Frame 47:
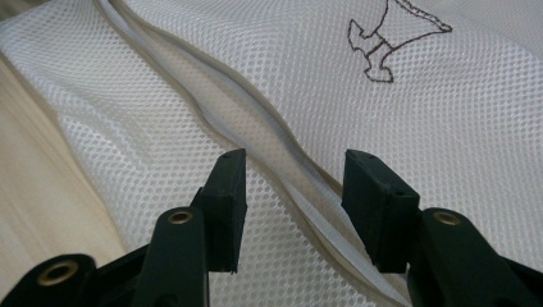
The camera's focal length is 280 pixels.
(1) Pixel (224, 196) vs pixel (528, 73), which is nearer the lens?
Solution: It looks like pixel (224, 196) is nearer.
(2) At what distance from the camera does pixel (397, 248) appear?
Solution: 7.4 cm, roughly.
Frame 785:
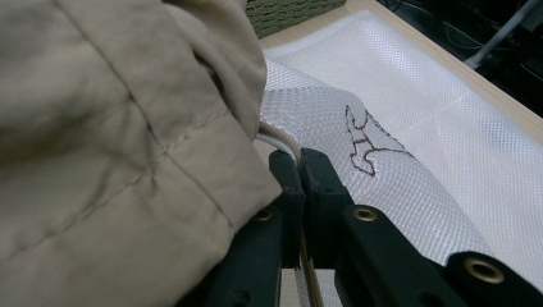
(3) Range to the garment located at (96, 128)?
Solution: 5.1 cm.
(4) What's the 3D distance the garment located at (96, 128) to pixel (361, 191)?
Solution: roughly 19.7 cm
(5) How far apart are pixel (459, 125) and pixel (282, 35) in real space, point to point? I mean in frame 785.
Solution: Straight line: 23.9 cm.
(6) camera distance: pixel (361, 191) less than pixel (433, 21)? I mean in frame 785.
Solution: yes
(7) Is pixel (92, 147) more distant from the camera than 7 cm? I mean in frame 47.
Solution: yes
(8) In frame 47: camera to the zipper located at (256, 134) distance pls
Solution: Looks like 16.3 cm.
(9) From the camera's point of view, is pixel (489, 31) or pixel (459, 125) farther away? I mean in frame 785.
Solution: The farther one is pixel (489, 31).
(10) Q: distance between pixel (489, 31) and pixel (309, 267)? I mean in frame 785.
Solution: Close to 192.4 cm.
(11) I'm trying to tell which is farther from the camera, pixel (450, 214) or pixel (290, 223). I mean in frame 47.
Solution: Pixel (290, 223) is further away.
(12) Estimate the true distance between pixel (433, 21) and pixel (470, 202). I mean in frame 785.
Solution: That's roughly 156.1 cm.
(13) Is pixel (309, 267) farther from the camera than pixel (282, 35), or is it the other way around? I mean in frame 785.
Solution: Looks like pixel (282, 35).
